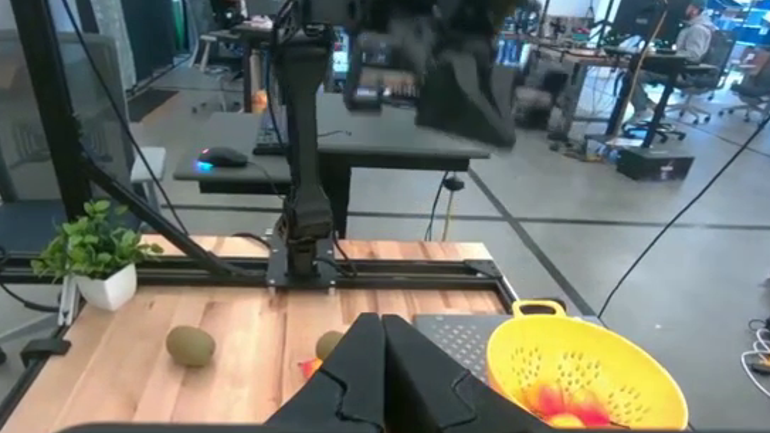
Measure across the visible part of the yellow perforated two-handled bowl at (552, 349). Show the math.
True size ≈ 15.1 cm
Edges: (488, 345), (674, 380)
Apparent size = sqrt((674 - 488)^2 + (380 - 345)^2) = 189 px
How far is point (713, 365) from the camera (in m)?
2.004
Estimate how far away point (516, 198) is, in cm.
354.6
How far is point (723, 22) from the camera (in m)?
4.732
